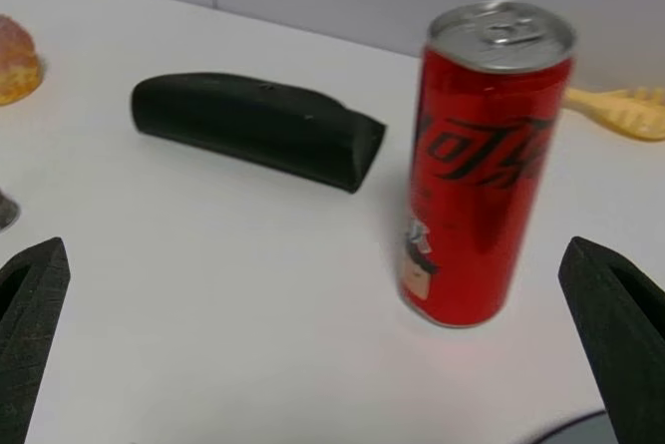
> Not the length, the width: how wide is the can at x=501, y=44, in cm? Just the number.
5.4
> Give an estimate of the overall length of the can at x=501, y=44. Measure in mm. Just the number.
156
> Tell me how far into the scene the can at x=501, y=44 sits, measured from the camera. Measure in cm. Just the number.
23.3
